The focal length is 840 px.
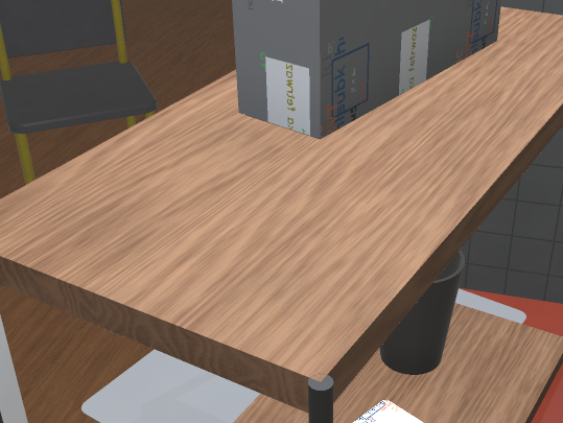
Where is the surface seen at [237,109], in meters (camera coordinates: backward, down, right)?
(-0.509, -0.061, -0.026)

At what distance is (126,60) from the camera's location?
2860 millimetres

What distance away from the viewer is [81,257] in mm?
371

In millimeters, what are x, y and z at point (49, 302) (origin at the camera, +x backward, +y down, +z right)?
(-369, 40, -102)

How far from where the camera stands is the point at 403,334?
2.320 feet

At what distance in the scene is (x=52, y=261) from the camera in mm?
369

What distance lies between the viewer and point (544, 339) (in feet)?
2.524

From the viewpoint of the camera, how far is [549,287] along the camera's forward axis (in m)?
1.231

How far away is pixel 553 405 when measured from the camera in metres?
0.721

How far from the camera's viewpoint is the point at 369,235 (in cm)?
38.0

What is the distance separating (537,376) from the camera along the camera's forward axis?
72.7 centimetres
